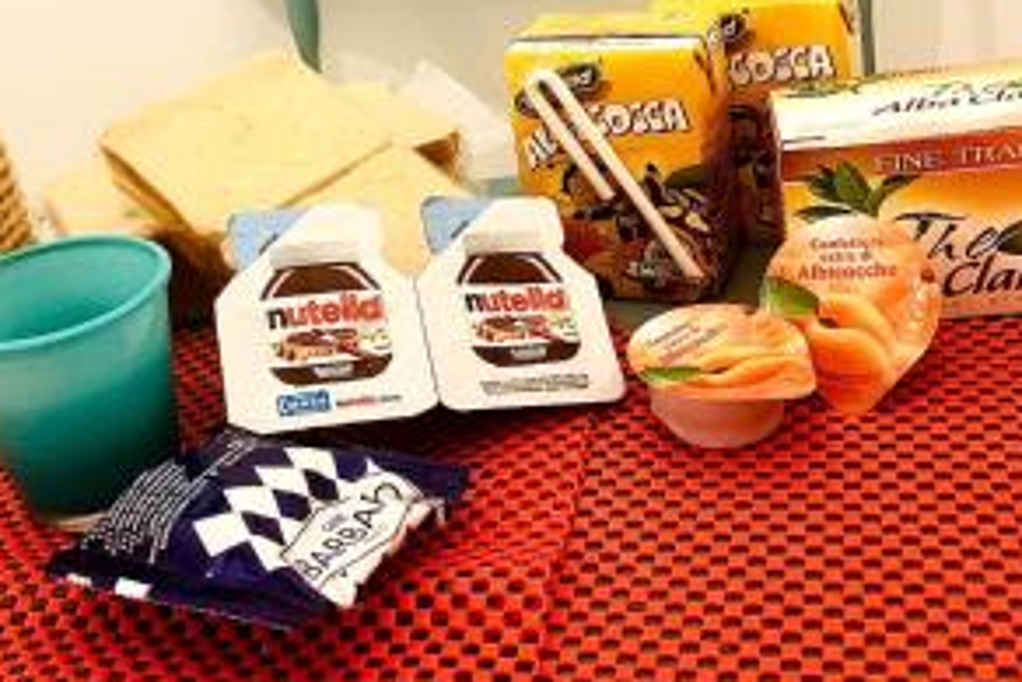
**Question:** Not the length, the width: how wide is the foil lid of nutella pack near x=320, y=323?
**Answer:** 5 cm

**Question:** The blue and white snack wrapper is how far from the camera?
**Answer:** 49 cm

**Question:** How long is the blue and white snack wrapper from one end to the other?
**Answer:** 10 cm

